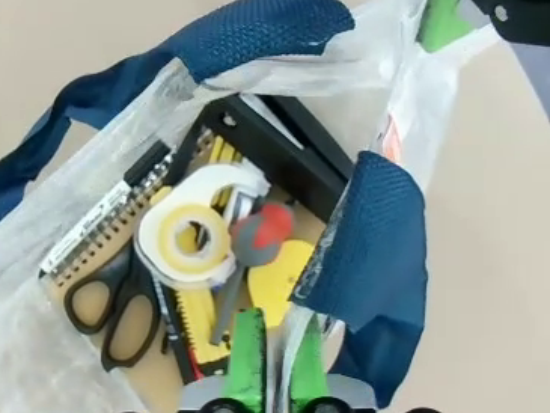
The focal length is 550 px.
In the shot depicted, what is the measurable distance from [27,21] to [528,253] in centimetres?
43.6

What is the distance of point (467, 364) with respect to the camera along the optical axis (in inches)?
15.59

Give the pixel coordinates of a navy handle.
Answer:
(369,246)

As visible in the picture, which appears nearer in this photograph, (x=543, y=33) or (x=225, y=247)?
(x=543, y=33)

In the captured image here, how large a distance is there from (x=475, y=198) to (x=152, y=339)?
0.256 m

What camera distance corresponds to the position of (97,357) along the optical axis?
1.177 feet

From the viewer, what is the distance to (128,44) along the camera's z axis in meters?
0.399

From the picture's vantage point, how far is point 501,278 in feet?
1.309

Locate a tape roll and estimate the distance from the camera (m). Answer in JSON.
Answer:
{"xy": [186, 240], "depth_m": 0.342}

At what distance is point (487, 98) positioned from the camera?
39.5 cm

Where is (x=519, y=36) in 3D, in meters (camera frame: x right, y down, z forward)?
(0.060, -0.041, 0.120)

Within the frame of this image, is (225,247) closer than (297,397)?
No

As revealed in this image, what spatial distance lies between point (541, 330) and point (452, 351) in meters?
0.083

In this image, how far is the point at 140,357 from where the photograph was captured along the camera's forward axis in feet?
1.166

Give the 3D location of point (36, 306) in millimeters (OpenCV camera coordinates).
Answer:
(-164, 70, 351)

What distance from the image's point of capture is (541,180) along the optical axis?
1.307 ft

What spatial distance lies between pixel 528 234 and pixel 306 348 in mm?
338

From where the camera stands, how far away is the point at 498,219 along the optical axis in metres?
0.398
